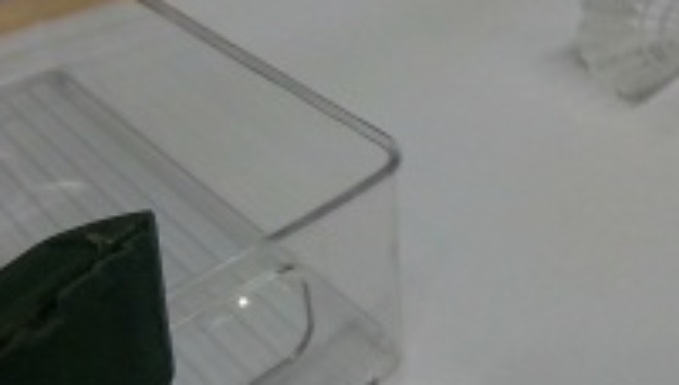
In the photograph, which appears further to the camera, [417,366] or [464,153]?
[464,153]

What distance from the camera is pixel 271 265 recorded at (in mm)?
159

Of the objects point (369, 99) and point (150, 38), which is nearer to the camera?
point (150, 38)

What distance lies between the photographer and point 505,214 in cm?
27.3

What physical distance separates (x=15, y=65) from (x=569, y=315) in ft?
0.975

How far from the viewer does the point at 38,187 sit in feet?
1.019

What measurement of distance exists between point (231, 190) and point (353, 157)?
0.306 feet

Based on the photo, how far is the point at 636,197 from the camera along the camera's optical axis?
0.901ft

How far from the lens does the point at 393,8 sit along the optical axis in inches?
16.37

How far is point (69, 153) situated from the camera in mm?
327

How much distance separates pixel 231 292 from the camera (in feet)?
0.513

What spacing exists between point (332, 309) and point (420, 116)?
6.39 inches

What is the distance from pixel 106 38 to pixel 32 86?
0.082 meters

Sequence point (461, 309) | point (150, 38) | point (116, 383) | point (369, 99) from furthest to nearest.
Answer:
point (369, 99), point (150, 38), point (461, 309), point (116, 383)

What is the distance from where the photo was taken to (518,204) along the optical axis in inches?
10.89

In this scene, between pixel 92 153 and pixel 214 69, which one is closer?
pixel 214 69

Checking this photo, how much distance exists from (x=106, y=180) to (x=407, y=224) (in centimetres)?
12.4

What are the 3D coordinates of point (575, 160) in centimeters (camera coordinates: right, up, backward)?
(9.9, 1.3, -29.5)

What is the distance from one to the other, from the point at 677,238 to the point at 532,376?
0.087m

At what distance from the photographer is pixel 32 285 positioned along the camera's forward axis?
3.00 inches

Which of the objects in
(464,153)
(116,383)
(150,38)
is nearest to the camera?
(116,383)

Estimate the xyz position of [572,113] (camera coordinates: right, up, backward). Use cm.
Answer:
(10.6, 3.6, -32.3)

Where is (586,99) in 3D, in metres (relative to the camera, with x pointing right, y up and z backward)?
(0.115, 0.044, -0.331)
